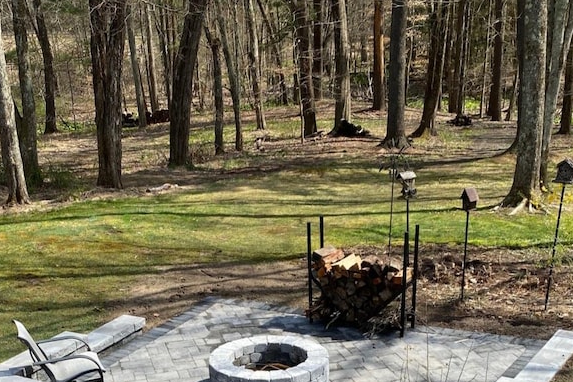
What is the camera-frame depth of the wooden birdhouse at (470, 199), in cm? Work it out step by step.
Edges: (468, 187), (468, 211)
True size across the line of sight ≈ 30.5 cm
Apparent size = 211 − 187 = 24 px
Focal length ≈ 660 px
Depth = focal length × true size ÷ apparent size = 660 × 30.5 ÷ 24 = 838.8 cm
